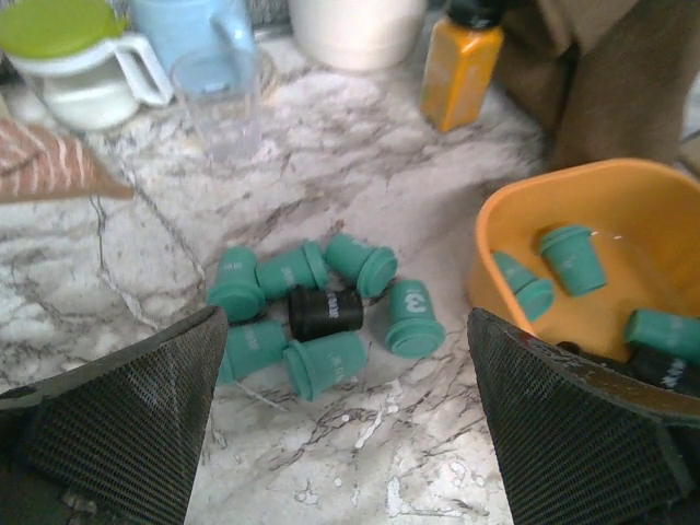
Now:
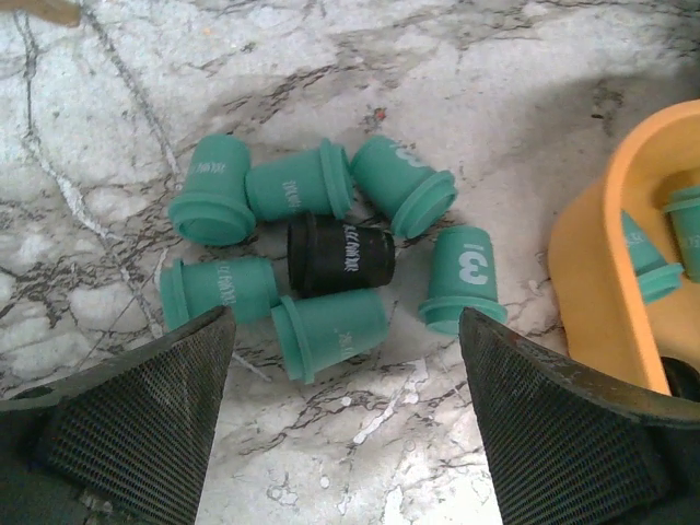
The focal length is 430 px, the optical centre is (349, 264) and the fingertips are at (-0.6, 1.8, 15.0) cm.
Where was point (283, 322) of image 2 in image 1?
[293, 354]
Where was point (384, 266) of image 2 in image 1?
[356, 312]
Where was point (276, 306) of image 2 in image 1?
[286, 348]
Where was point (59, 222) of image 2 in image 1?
[124, 322]
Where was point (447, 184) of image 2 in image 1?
[390, 253]
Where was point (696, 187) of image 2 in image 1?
[549, 232]
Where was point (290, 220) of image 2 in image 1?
[288, 293]
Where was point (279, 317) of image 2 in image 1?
[290, 352]
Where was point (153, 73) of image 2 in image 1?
[184, 219]
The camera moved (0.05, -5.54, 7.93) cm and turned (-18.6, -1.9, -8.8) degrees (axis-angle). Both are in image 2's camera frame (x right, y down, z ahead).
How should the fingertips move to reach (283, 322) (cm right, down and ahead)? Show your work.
In image 1: (293, 354)
Lens distortion: small
With the camera's turn undone = (293, 354) rotated by (18.6, 1.9, 8.8) degrees = (306, 205)
Disparity in y = 205 - 322 = -117 px
Pixels from centre = 205 - 264 = -59 px
Depth = (focal length × move down - pixels from centre × move ahead) / disparity = (430 × (-5.54) - (-59) × 7.93) / (-117) = (-2382.2 - (-467.87)) / (-117) = -1914.33 / (-117) = 16.4 cm
Right of the camera = (x - centre x) × depth / focal length = (283 - 349) × 16.4 / 430 = -2.5 cm
Down from the camera = (y - centre y) × depth / focal length = (322 - 264) × 16.4 / 430 = 2.2 cm
From the fingertips = (right, down, depth) - fingertips = (-2.5, 2.2, 16.4) - (-0.6, 1.8, 15.0) = (-1.9, 0.4, 1.4) cm
Between the fingers? maybe
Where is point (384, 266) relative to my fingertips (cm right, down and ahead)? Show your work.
In image 1: (356, 312)
Lens distortion: small
With the camera's turn undone = (356, 312) rotated by (18.6, 1.9, 8.8) degrees = (374, 173)
Disparity in y = 173 - 266 = -93 px
Pixels from centre = 173 - 264 = -91 px
Depth = (focal length × move down - pixels from centre × move ahead) / disparity = (430 × (-5.54) - (-91) × 7.93) / (-93) = (-2382.2 - (-721.63)) / (-93) = -1660.57 / (-93) = 17.9 cm
Right of the camera = (x - centre x) × depth / focal length = (384 - 349) × 17.9 / 430 = 1.5 cm
Down from the camera = (y - centre y) × depth / focal length = (266 - 264) × 17.9 / 430 = 0.1 cm
From the fingertips = (right, down, depth) - fingertips = (1.5, 0.1, 17.9) - (-0.6, 1.8, 15.0) = (2.1, -1.7, 2.9) cm
Between the fingers? no
